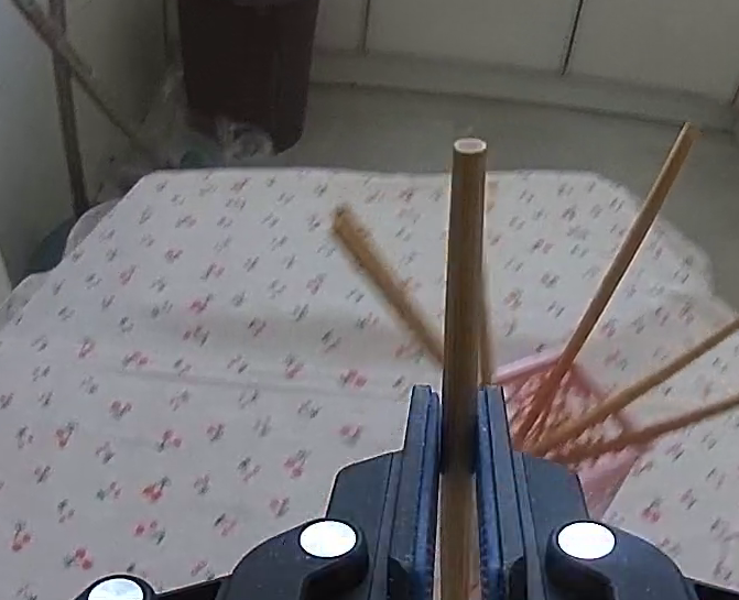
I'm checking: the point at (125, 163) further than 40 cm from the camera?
yes

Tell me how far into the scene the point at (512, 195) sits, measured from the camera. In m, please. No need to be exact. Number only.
0.62

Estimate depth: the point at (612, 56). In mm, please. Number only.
1239

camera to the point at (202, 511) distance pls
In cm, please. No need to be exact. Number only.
38

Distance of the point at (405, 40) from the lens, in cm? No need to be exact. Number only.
124

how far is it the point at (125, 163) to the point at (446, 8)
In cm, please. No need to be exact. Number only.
65

